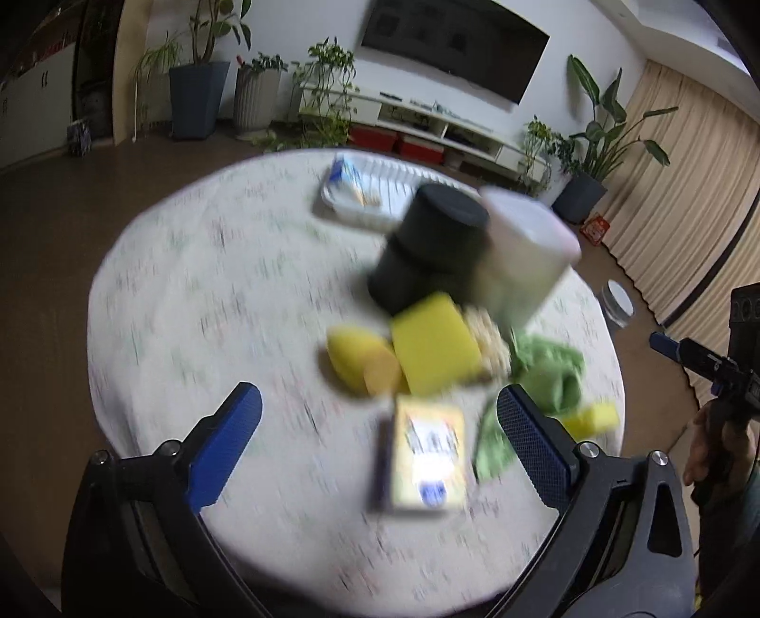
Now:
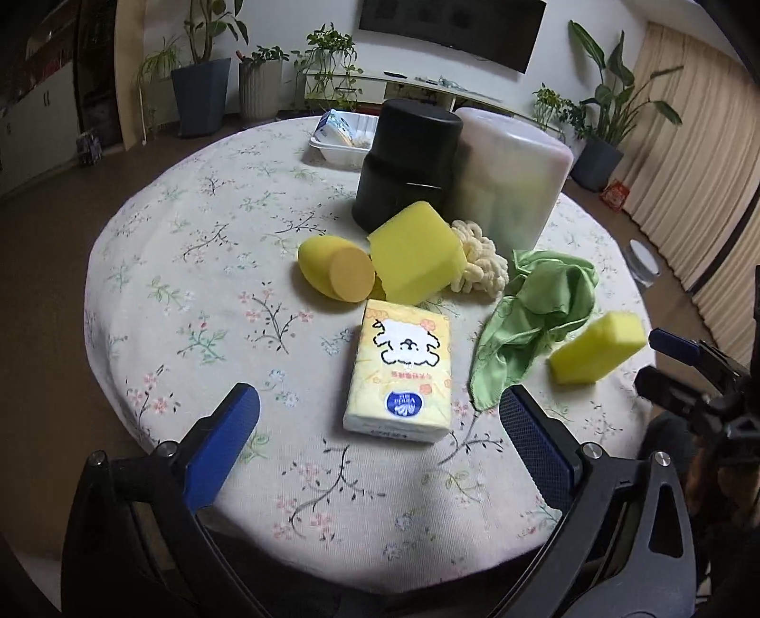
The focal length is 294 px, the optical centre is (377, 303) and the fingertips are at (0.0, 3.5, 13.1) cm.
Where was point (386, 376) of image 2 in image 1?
[418, 470]
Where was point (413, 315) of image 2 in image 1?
[435, 412]
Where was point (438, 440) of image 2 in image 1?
[451, 510]
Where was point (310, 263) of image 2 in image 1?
[342, 358]
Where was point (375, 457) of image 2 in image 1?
[403, 526]
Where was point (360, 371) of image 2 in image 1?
[398, 468]
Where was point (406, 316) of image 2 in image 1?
[430, 413]
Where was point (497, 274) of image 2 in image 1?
[501, 362]
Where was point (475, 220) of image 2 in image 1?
[485, 306]
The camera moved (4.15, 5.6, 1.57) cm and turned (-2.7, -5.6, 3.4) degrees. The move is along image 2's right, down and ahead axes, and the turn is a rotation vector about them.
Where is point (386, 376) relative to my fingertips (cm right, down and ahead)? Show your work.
In image 1: (418, 470)
Lens distortion: too large to triangulate
Depth by eye ≈ 14.1 cm
Right of the camera = (x − centre x) × depth / focal length = (386 − 377) × 14.1 / 294 = 0.4 cm
Down from the camera = (y − centre y) × depth / focal length = (376 − 303) × 14.1 / 294 = 3.5 cm
Offset = (right, down, depth) − fingertips = (0.4, 3.5, 14.1) − (0.0, 3.5, 13.1) = (0.4, 0.0, 1.0) cm
Would the fingertips close on that exact spot? maybe
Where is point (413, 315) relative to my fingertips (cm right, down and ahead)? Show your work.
In image 1: (435, 412)
Lens distortion: too large to triangulate
Depth by eye ≈ 17.1 cm
Right of the camera = (x − centre x) × depth / focal length = (413 − 377) × 17.1 / 294 = 2.1 cm
Down from the camera = (y − centre y) × depth / focal length = (315 − 303) × 17.1 / 294 = 0.7 cm
Offset = (right, down, depth) − fingertips = (2.1, 0.7, 17.1) − (0.0, 3.5, 13.1) = (2.1, -2.8, 4.0) cm
Would the fingertips close on that exact spot? no
